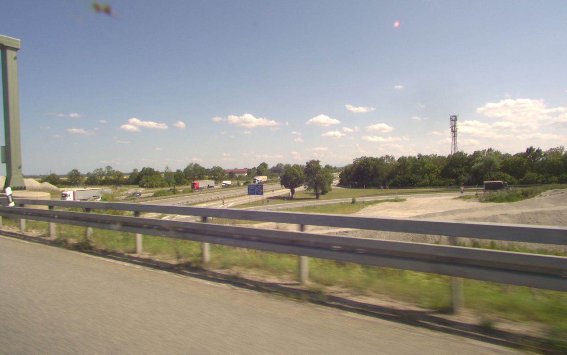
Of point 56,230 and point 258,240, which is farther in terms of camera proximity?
point 258,240

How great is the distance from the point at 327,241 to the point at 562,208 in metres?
23.1

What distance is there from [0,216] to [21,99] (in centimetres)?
566

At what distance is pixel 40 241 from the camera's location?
326 inches

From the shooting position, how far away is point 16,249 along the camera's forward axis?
7.15 metres

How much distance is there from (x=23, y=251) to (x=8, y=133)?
36.0 ft

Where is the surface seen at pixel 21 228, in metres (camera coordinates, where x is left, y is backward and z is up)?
(7.99, -10.27, -1.48)

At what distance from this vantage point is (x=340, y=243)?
115 ft

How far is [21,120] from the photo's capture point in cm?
1513

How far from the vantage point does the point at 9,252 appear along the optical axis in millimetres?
6843

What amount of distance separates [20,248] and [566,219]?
36438 mm

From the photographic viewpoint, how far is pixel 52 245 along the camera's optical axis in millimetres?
7726

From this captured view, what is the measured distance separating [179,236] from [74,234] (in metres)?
5.08

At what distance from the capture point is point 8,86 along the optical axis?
1481 centimetres

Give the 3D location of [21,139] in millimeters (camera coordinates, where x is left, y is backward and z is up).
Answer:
(11743, -15093, 1631)

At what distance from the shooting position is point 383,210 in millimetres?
75970

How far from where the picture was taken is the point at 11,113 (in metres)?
14.8

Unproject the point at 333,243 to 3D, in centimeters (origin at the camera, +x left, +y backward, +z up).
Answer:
(-533, -3543, -673)

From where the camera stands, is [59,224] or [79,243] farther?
[59,224]

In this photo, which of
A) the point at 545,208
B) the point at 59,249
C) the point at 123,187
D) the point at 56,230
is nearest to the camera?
the point at 59,249

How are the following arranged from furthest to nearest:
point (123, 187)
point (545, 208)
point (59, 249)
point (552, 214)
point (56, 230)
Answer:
1. point (545, 208)
2. point (552, 214)
3. point (123, 187)
4. point (56, 230)
5. point (59, 249)

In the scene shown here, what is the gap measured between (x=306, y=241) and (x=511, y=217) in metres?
19.9

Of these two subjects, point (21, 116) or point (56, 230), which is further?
point (21, 116)
